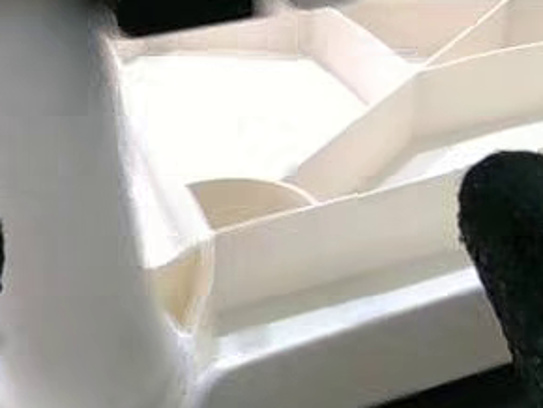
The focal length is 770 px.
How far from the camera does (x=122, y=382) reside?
197 millimetres

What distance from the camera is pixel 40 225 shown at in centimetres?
16.3

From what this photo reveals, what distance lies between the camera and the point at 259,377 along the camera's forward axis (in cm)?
22.5

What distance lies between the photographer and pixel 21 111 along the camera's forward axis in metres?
0.144

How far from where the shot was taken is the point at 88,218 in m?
0.168

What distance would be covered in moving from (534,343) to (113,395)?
134 millimetres

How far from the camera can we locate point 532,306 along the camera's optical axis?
3.43 inches

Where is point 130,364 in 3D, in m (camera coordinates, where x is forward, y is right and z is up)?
(0.196, -0.036, -0.041)

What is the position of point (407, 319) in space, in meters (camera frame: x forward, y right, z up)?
(0.233, 0.039, -0.033)

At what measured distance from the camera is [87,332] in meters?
0.185

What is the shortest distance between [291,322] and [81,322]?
0.072m

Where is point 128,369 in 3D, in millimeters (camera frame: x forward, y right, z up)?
(196, -37, -42)

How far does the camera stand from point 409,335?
9.30 inches

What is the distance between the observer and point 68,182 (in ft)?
0.522
